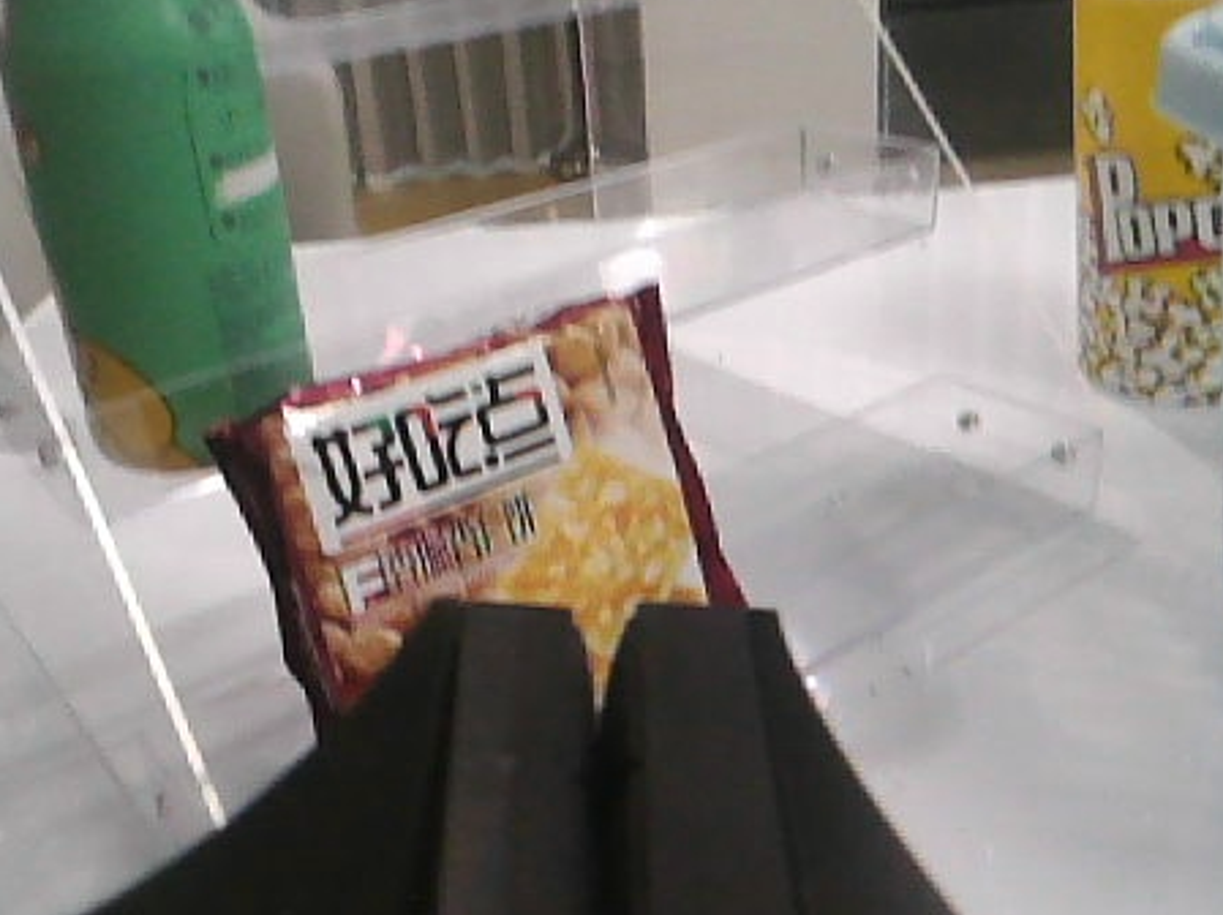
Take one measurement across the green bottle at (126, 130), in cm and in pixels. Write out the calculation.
True size ≈ 6.3 cm
Edge pixels: (20, 155), (264, 98)
Apparent size = √((264 − 20)² + (155 − 98)²) = 251 px
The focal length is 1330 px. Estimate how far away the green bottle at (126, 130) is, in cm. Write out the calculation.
Distance = focal length × true size ÷ apparent size = 1330 × 6.3 ÷ 251 = 33.4 cm
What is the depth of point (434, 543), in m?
0.358
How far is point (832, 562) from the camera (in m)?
0.496
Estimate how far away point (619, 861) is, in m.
0.080
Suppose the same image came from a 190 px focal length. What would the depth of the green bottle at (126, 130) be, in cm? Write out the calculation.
Distance = focal length × true size ÷ apparent size = 190 × 6.3 ÷ 251 = 4.8 cm
